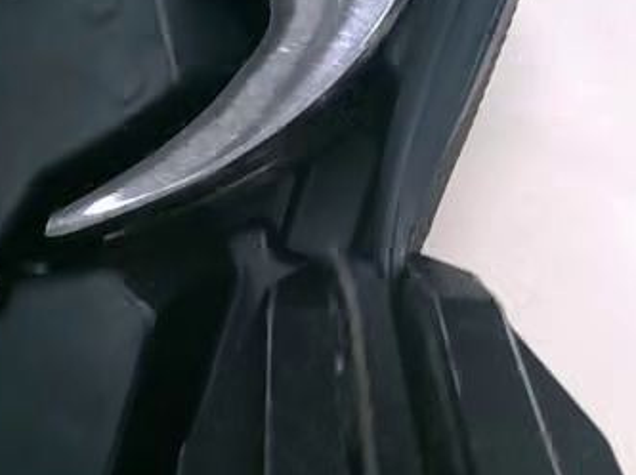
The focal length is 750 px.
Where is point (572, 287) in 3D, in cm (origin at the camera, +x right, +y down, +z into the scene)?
(5.0, 1.0, 14.7)

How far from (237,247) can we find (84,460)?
0.034 m

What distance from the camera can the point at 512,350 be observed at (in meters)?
0.069

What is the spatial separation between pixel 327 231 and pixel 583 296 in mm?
72

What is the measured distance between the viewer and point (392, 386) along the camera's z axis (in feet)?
0.218

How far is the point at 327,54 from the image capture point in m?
0.091

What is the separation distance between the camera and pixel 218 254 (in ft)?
0.334

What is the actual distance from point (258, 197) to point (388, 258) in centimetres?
2.1

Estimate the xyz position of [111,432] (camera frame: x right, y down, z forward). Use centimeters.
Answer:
(-2.6, 2.4, 9.3)

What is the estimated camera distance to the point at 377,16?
88 mm

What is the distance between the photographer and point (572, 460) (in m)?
0.060

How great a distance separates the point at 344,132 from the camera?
3.76 inches

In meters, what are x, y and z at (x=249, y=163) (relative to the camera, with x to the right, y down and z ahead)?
(-0.009, -0.009, 0.095)

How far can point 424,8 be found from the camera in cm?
9.0

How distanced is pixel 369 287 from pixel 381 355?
0.015m

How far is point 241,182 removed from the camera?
0.096 metres
